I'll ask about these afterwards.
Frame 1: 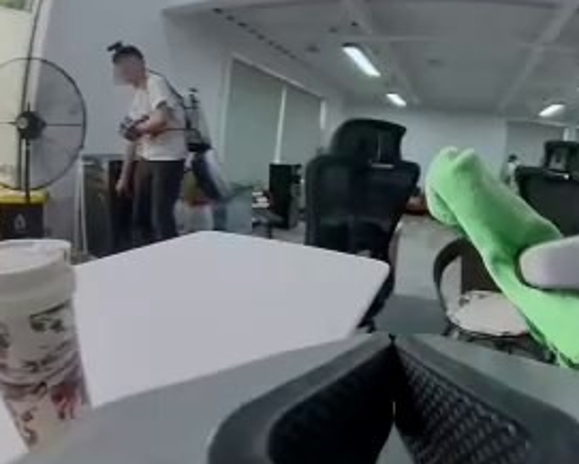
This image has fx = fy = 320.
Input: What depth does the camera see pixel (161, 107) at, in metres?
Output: 1.96
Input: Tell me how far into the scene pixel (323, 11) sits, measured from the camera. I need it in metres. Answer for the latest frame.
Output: 3.19
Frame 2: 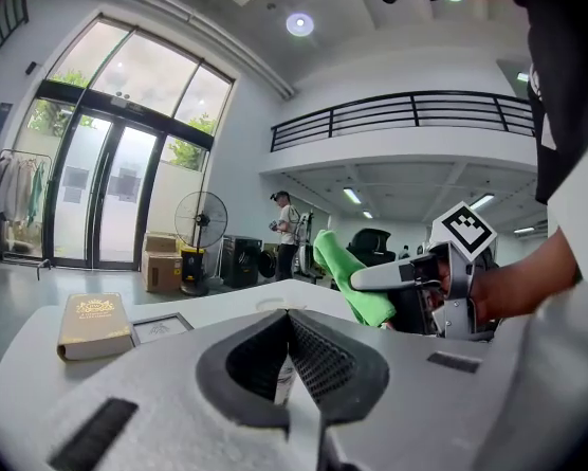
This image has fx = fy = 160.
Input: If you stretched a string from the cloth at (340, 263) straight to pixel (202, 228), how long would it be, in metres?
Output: 2.39
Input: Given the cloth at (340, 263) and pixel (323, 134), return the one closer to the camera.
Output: cloth at (340, 263)
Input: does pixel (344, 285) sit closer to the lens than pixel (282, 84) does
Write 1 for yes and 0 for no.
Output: 1
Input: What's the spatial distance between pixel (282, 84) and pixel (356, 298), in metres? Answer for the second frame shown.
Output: 5.12
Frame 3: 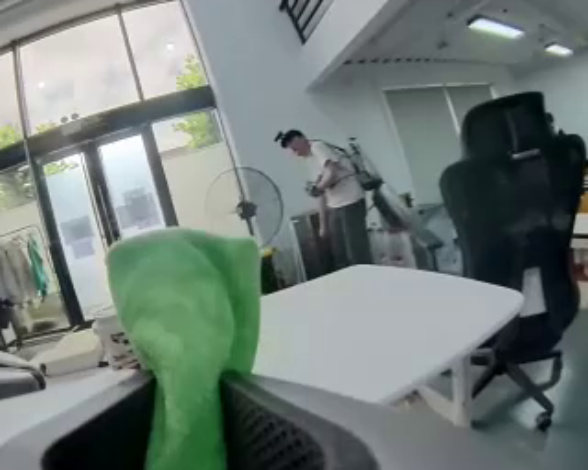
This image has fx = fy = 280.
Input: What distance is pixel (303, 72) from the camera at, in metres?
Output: 3.59
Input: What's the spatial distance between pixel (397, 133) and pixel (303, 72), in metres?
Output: 1.66
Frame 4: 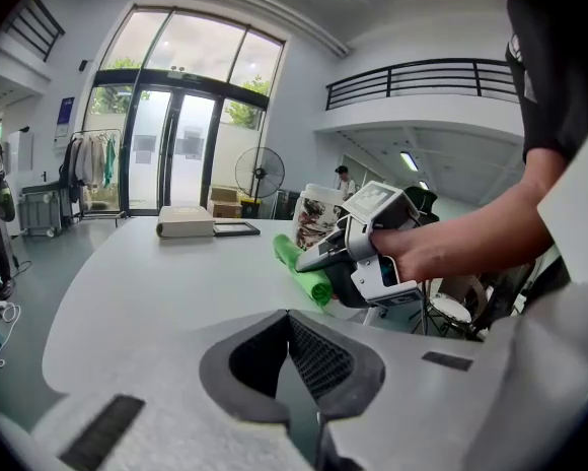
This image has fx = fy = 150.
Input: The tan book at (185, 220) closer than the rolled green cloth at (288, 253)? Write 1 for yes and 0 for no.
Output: 0
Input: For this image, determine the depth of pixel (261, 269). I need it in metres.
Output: 0.32
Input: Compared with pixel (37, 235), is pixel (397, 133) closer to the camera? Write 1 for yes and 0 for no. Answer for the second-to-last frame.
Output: 0
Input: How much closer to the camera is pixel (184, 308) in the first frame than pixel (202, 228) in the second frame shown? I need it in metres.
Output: 1.56
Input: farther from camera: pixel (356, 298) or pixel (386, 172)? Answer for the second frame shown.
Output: pixel (386, 172)
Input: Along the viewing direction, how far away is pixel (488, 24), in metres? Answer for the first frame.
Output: 2.46
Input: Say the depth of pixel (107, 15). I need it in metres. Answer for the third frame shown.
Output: 2.79
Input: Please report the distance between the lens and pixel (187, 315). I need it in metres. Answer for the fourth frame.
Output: 0.16
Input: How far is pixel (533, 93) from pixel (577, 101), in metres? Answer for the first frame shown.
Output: 0.78
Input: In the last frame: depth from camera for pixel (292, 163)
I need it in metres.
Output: 3.32
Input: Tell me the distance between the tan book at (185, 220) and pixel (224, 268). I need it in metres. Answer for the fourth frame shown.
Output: 0.20
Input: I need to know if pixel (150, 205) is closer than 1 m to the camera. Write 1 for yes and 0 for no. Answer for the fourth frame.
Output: 0
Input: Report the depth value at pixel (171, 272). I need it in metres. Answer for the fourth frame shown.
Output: 0.23
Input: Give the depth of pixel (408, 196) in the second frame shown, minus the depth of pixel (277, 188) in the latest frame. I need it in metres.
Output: 1.49
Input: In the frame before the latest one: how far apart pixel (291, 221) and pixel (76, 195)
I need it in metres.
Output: 2.70
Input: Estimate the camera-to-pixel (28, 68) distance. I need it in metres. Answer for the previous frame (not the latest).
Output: 2.34
